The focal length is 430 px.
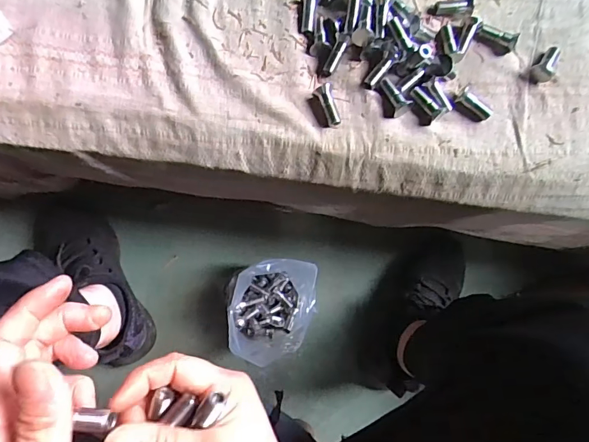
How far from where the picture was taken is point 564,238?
550 mm

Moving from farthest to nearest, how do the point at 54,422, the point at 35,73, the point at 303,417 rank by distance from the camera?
the point at 303,417
the point at 35,73
the point at 54,422

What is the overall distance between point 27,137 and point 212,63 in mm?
170

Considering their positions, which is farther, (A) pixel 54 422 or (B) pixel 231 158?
(B) pixel 231 158

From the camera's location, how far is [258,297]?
58.4 centimetres

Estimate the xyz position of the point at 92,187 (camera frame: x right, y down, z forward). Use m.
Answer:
(-0.300, -0.050, 0.645)

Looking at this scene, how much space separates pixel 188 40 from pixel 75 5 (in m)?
0.103

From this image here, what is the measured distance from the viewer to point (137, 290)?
630 millimetres

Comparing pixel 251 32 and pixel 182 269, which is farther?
pixel 182 269

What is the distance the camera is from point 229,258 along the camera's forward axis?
649 mm

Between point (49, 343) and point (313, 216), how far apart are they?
0.475 metres

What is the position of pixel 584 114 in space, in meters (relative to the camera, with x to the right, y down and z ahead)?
(0.281, -0.104, 0.420)

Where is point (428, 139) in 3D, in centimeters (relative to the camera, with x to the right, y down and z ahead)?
(12.3, -7.5, 39.6)

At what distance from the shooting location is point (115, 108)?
1.205 ft

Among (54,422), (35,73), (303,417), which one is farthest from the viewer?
(303,417)

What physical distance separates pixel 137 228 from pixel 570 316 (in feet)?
1.832

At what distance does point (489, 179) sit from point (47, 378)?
1.248 feet

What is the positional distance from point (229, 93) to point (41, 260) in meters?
0.269

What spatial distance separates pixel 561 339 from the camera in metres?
0.279

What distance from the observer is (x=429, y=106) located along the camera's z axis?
0.392 m

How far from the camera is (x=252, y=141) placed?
37.9cm

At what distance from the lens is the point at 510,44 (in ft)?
1.352

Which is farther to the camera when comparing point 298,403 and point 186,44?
point 298,403
